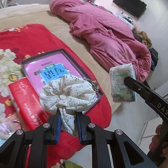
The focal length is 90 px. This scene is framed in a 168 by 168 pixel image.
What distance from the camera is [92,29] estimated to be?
0.508 meters

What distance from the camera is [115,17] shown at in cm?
70.8

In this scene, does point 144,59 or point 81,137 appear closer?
point 81,137

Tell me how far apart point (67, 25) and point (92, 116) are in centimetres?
78.4

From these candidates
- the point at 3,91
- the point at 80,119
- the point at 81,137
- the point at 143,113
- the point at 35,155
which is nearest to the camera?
the point at 35,155

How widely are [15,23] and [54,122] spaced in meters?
0.835

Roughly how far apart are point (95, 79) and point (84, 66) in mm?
89

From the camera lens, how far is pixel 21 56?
1.065 feet

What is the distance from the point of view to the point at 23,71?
0.297 metres

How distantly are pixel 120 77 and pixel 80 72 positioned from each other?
0.261 metres

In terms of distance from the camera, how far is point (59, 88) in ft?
0.384

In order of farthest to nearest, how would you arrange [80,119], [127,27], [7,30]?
[127,27] → [7,30] → [80,119]

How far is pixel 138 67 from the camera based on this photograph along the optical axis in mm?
644

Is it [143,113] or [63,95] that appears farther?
[143,113]

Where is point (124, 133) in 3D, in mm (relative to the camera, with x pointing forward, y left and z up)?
(67, -39, -45)

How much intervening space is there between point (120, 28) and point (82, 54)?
1.573 ft

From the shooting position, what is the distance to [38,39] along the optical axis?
425 millimetres

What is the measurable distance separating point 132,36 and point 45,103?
80.3 centimetres

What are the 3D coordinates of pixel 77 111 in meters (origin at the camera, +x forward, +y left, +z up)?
(0.101, 0.007, -0.032)

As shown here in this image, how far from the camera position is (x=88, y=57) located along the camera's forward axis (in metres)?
0.529

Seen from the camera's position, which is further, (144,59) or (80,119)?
(144,59)

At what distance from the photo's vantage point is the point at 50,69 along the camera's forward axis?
36.0cm

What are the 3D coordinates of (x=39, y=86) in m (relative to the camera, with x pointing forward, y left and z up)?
(0.298, 0.165, -0.010)
